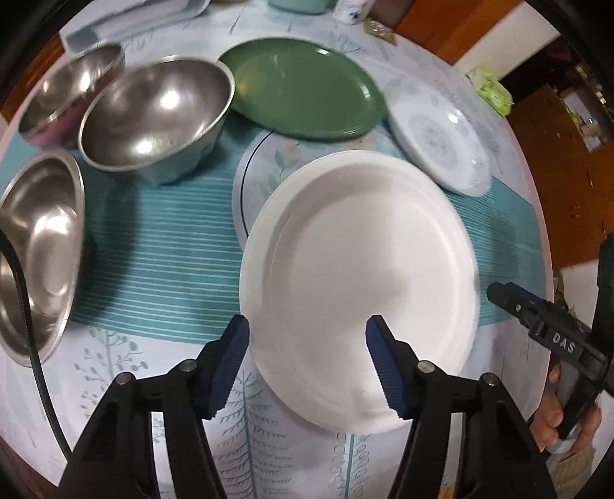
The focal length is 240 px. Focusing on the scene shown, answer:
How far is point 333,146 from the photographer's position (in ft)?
0.633

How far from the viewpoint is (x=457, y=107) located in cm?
29.6

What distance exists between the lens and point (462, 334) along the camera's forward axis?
0.180m

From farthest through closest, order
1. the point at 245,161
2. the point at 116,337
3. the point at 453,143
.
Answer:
the point at 453,143, the point at 245,161, the point at 116,337

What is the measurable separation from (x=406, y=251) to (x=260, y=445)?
194mm

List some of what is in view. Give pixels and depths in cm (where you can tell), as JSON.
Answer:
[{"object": "dark ring", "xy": [242, 187]}, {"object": "blue-patterned white plate", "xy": [438, 134], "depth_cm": 24.4}, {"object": "plain white plate", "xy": [356, 276], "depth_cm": 17.3}, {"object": "green plate", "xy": [302, 86], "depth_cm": 19.4}]

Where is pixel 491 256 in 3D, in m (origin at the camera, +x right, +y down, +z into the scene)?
(0.233, -0.004, 0.229)

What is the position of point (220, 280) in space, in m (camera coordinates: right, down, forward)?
(-0.055, 0.013, 0.147)

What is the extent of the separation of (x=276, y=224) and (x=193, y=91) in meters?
0.120

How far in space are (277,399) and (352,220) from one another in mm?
144

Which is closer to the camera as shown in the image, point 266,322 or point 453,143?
point 266,322

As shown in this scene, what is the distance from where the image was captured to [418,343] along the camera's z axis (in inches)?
6.98

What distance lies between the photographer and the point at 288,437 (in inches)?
5.36

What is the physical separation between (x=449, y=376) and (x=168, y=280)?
0.163 m

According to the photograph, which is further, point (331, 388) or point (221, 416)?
point (331, 388)

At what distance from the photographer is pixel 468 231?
0.731ft

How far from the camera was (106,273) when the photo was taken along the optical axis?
124 millimetres

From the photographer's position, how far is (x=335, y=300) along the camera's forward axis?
0.542 ft
